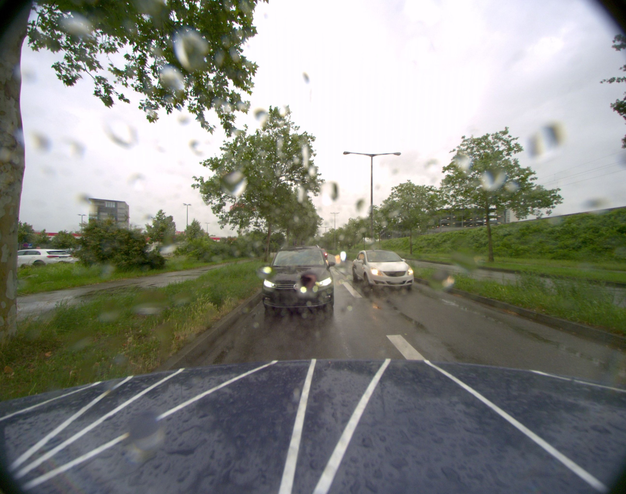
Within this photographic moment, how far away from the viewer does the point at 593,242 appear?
21.7 m

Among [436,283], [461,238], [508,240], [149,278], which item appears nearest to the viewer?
[436,283]

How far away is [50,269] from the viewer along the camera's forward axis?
41.0 feet

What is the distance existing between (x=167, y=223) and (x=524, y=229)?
4843 centimetres

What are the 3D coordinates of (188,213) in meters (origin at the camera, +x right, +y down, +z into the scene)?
(-30.23, -8.58, 52.74)

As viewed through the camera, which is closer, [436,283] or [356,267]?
[436,283]

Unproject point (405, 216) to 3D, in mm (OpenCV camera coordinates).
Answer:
(14270, -5118, 34361)

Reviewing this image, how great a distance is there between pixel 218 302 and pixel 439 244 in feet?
178

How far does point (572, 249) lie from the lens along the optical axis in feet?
74.2

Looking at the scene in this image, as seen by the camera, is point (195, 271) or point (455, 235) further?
point (455, 235)

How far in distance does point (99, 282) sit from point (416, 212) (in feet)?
107

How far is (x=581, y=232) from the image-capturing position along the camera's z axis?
23879 millimetres

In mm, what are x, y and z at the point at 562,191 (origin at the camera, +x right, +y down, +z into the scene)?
(18210, -4222, 16112)

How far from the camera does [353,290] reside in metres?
8.53

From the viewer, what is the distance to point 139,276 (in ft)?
41.4

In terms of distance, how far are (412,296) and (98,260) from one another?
16338 millimetres

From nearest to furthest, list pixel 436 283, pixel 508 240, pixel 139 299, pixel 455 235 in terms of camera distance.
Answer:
pixel 139 299, pixel 436 283, pixel 508 240, pixel 455 235

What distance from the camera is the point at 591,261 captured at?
1997cm

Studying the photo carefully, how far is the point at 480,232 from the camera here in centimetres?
4029

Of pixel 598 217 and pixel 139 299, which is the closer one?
pixel 139 299

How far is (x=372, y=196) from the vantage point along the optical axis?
19.9 metres

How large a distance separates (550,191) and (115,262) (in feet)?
97.1

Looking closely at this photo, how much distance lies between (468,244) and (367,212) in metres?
19.8
